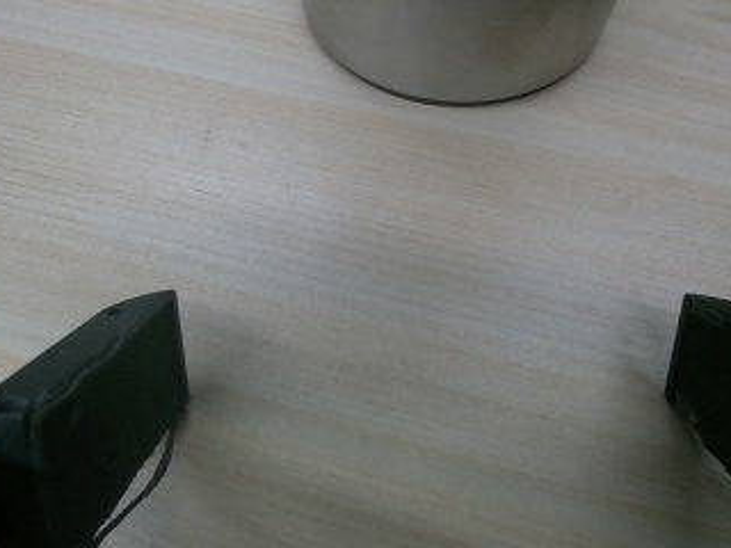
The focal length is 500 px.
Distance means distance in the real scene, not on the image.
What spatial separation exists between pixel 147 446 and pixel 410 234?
0.067 m

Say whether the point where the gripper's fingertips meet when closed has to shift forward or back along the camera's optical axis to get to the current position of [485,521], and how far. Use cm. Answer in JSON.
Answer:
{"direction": "back", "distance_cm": 2.4}

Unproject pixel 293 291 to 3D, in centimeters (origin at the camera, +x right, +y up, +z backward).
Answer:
(-1.5, -0.4, -10.8)

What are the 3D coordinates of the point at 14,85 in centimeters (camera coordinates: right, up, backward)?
(-9.5, 5.1, -13.7)

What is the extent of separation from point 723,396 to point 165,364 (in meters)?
0.084

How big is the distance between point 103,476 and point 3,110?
116 mm

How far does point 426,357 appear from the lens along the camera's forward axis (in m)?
0.101

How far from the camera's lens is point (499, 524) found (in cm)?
8.8

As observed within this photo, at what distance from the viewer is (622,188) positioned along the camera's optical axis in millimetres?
117

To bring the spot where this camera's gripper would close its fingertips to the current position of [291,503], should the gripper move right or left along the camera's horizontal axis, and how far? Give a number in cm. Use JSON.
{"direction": "left", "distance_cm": 2.6}

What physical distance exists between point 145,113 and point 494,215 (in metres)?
0.094

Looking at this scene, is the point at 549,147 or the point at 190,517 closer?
the point at 190,517

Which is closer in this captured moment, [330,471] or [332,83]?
[330,471]

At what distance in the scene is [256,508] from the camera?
90 millimetres

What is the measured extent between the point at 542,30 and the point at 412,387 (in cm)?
8.4

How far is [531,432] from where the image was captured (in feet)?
0.309

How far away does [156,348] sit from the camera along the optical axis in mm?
74

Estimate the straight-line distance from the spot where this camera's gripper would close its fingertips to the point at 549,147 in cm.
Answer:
5.2

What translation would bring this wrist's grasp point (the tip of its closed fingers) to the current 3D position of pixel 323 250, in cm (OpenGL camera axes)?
(-2.2, 1.2, 0.0)

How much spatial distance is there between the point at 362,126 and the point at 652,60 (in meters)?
0.084

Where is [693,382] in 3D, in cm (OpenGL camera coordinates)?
(5.2, -1.7, -7.7)

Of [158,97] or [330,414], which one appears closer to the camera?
[330,414]

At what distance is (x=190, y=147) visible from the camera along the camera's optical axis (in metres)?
0.126

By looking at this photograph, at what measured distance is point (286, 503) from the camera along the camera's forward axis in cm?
9.1

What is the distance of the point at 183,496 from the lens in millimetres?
92
